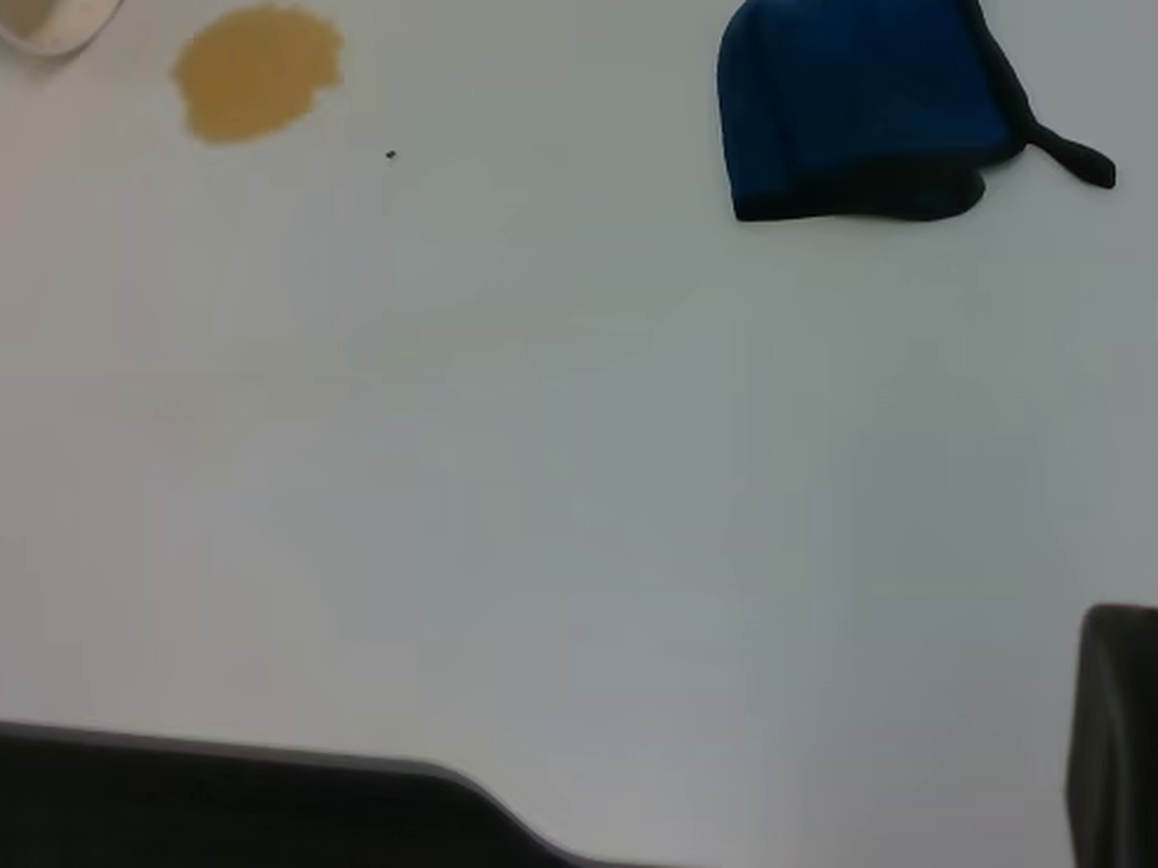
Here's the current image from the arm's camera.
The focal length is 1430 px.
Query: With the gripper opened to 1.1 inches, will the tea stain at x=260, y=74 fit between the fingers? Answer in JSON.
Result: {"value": false}
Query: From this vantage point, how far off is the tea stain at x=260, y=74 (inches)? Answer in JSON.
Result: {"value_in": 24.5}
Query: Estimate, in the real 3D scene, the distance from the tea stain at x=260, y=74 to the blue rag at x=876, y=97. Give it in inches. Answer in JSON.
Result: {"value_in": 10.4}
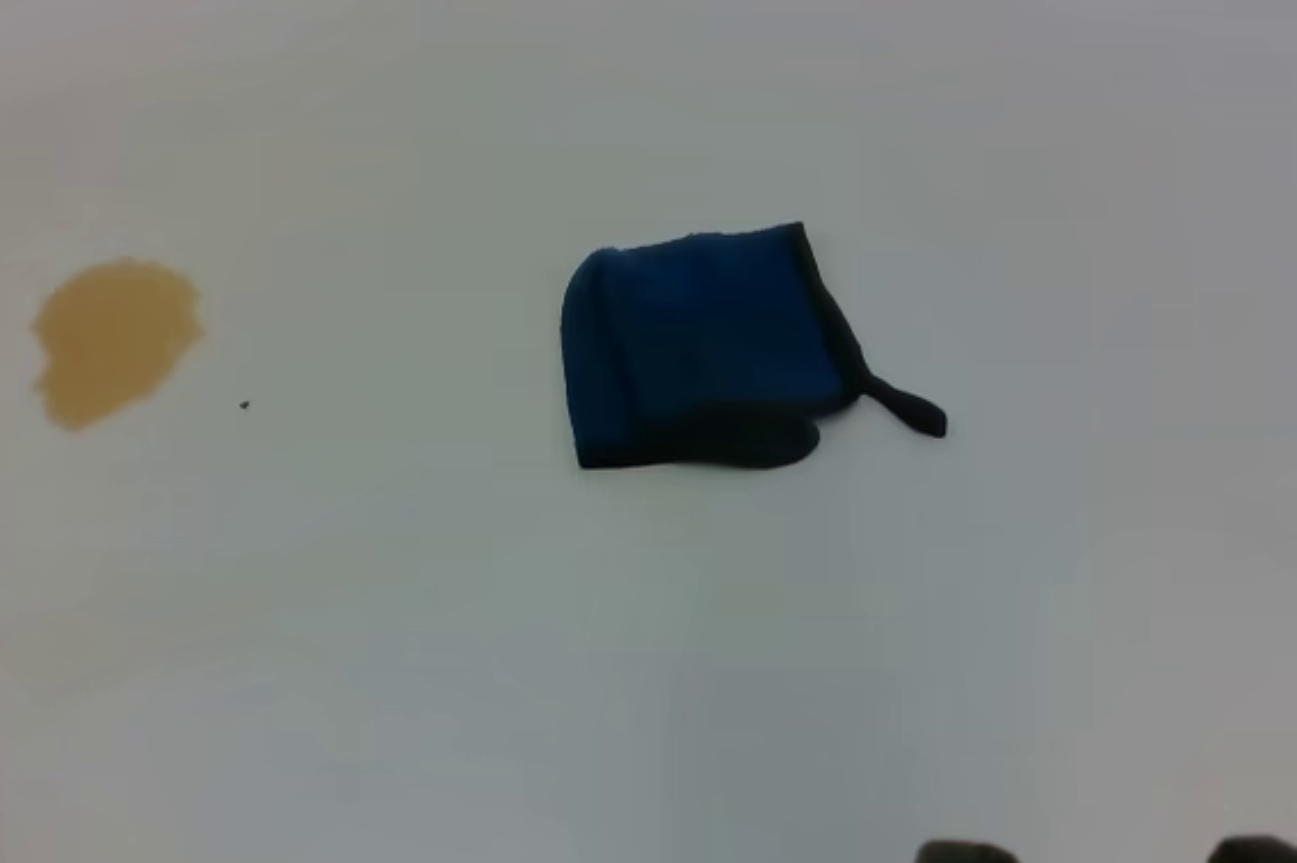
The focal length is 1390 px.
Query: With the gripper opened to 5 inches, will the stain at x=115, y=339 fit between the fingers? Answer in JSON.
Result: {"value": true}
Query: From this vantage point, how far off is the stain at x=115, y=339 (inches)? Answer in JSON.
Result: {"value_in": 24.3}
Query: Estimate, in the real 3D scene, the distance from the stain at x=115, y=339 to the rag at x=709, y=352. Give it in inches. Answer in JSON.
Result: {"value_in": 10.3}
